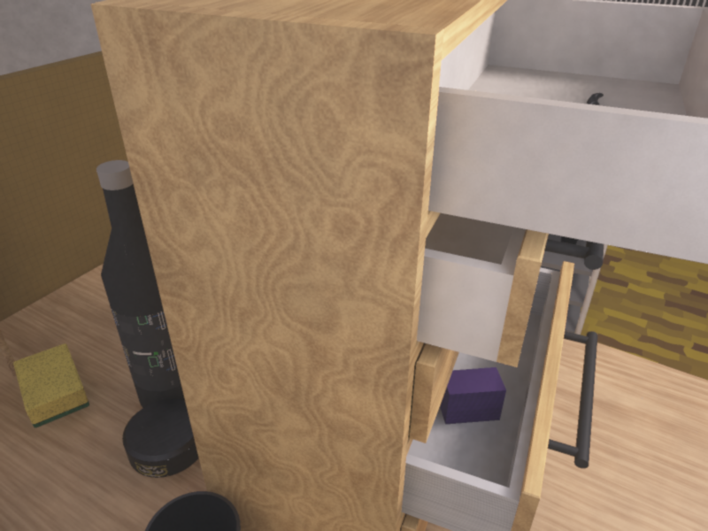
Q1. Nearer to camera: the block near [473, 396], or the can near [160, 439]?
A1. the block

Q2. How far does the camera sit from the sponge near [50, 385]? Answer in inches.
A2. 25.9 inches

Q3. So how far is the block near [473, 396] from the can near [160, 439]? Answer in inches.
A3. 13.1 inches

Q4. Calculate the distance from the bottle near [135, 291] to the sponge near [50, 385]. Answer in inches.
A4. 8.0 inches

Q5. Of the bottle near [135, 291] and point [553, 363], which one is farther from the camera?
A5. the bottle near [135, 291]

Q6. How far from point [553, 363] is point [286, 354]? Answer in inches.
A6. 9.7 inches

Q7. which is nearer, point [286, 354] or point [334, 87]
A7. point [334, 87]

